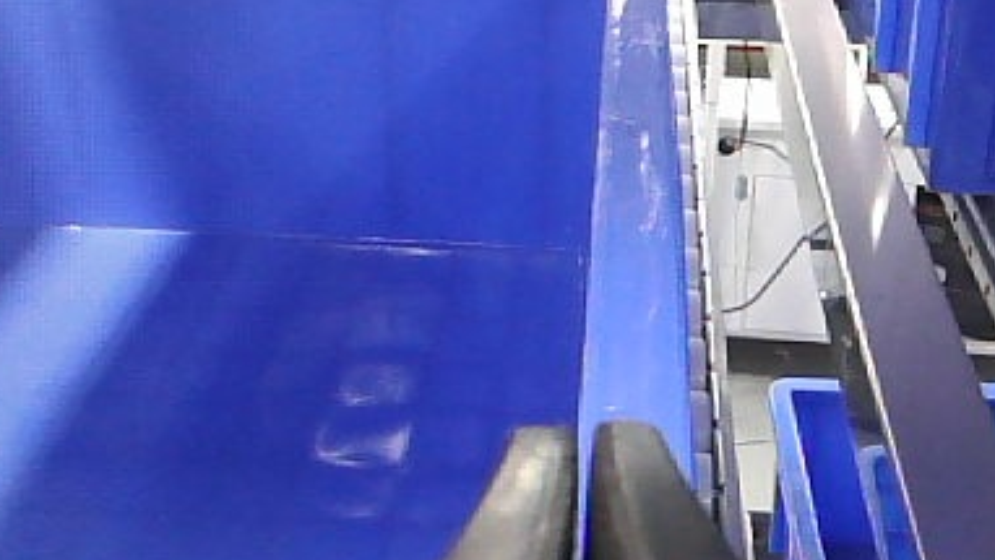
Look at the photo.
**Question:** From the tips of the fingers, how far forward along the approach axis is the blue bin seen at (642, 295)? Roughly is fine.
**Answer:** I'd say 115 millimeters.

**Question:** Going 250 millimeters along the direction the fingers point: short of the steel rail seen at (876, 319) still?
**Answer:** Yes.

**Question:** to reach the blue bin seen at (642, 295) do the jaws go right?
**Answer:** Yes.

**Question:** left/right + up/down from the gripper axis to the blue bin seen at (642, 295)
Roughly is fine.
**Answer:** The in-plane displacement from the gripper axis to the blue bin seen at (642, 295) amounts to 12 millimeters to the right and 32 millimeters down.

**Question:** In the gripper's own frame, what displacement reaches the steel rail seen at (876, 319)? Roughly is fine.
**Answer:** Go 114 millimeters to the right, 148 millimeters down and 336 millimeters forward.

